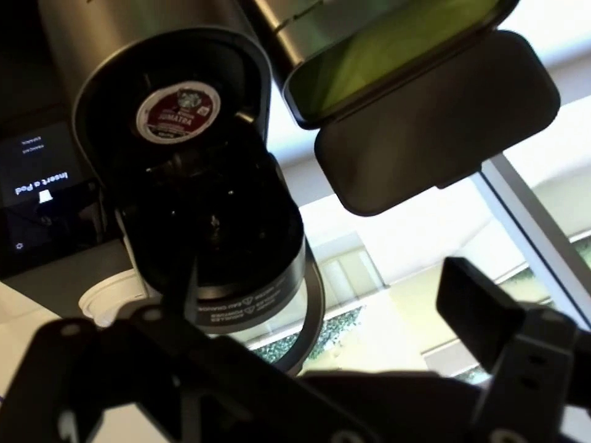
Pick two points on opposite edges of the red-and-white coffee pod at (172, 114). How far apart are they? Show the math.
Real size ≈ 5.2 cm
Endpoints: (136, 127), (220, 98)
Size in the image = √((220 - 136)² + (127 - 98)²) = 89 px
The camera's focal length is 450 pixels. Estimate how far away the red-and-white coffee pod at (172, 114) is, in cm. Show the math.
Depth = focal length × real size / size in the image = 450 × 5.2 / 89 = 26.3 cm
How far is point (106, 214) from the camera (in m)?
0.310
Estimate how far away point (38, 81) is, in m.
0.356
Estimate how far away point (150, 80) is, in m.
0.235
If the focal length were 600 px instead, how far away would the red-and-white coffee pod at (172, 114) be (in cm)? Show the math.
Depth = focal length × real size / size in the image = 600 × 5.2 / 89 = 35.1 cm
